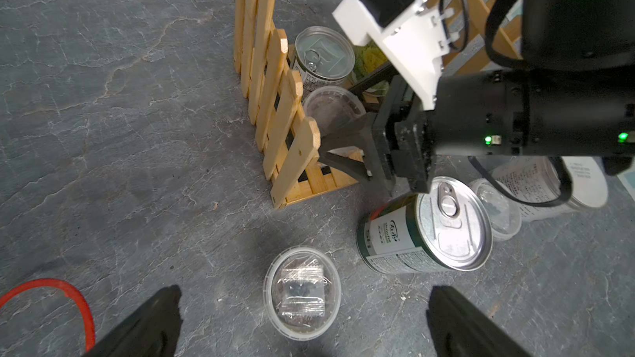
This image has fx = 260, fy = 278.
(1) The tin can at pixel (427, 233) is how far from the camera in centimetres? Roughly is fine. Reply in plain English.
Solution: It's about 22 cm away.
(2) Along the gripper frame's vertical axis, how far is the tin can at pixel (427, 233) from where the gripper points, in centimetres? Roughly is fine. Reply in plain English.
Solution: You'd move 6 cm down.
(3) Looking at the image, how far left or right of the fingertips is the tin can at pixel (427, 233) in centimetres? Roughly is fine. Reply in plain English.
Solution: Roughly 10 cm to the right.
